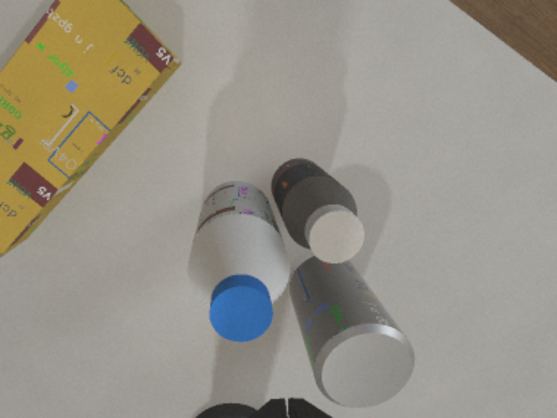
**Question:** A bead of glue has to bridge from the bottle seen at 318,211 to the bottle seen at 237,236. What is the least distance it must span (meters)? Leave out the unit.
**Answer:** 0.005

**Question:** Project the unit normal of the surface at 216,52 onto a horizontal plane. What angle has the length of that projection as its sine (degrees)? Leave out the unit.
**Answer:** 0

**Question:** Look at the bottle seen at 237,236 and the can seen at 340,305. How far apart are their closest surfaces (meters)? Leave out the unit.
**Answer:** 0.042

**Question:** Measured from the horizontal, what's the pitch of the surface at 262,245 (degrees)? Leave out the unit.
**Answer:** 62

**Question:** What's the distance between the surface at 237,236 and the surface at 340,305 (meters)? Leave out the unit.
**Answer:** 0.098

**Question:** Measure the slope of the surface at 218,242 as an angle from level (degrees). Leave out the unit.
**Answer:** 62

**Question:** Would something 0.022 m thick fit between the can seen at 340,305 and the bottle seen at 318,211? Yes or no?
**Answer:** Yes.

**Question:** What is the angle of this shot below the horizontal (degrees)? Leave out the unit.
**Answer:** 73

